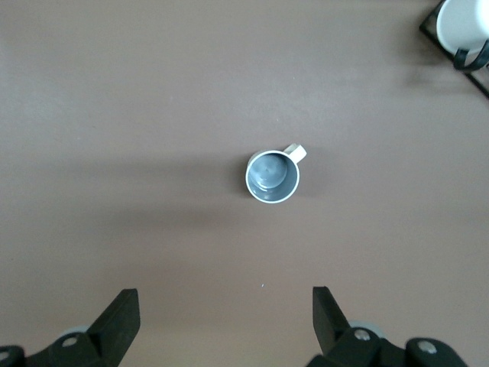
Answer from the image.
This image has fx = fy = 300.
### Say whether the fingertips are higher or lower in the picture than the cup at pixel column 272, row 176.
Lower.

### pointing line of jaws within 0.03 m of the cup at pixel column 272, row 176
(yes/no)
No.

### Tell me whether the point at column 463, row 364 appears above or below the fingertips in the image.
Below.

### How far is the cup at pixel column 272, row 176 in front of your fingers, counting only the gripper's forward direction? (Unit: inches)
Roughly 15.2 in.

